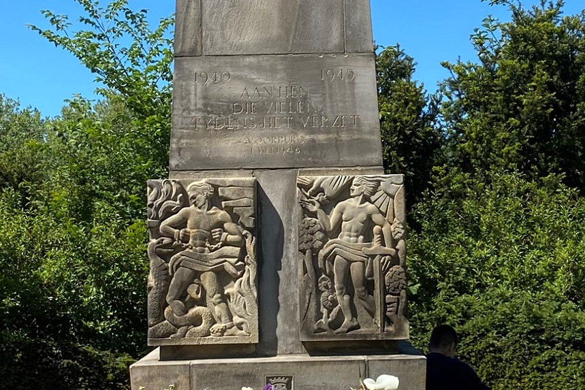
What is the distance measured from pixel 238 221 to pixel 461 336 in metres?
5.35

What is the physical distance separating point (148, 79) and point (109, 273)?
4336mm

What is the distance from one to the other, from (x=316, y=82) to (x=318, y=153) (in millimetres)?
594

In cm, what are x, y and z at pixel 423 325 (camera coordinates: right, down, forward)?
(182, 181, 1119)

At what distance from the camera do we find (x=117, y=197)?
13.2 m

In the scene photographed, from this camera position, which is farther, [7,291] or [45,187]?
[45,187]

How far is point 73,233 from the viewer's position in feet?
38.3

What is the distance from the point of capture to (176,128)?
645 cm

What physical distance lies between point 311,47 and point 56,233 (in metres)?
6.82

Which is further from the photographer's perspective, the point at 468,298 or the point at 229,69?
the point at 468,298

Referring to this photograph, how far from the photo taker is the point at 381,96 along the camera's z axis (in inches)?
887

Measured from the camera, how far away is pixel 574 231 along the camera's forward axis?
40.6 ft

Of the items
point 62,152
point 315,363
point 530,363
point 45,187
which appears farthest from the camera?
point 45,187

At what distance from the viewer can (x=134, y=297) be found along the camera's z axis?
36.8 ft

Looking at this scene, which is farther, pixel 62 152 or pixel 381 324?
pixel 62 152

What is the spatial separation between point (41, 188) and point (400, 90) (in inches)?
375

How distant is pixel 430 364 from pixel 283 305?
1.24m

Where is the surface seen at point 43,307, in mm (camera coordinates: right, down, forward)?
(-3234, 1458, 10391)

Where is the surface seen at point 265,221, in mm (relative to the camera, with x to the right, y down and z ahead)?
(-216, 211, 6382)

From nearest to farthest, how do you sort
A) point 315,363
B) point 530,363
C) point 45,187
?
point 315,363 < point 530,363 < point 45,187

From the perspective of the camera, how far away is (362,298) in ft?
20.4

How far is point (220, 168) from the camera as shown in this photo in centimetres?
642

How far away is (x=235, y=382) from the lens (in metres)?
6.09
